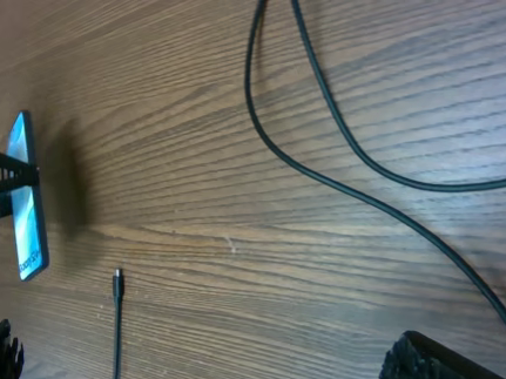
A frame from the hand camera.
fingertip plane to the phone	9.1 inches
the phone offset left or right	left 6.5 inches
